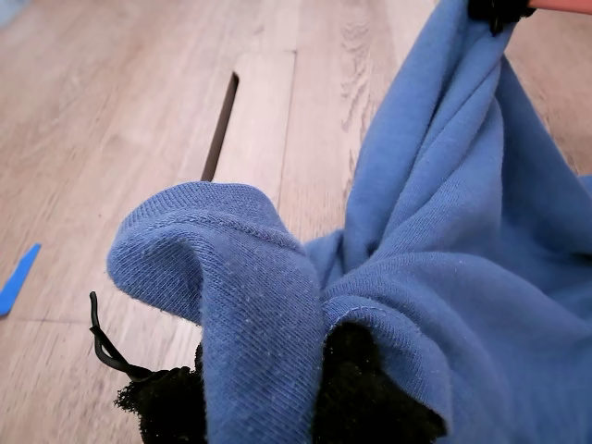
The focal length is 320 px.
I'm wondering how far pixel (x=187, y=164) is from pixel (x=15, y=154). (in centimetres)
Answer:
24 centimetres
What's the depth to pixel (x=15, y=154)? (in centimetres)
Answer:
40 centimetres
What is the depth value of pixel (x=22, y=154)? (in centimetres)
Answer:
40 centimetres
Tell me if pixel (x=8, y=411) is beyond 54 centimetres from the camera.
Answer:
No
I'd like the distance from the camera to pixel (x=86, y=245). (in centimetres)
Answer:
31 centimetres
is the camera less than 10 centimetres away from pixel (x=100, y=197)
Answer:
No
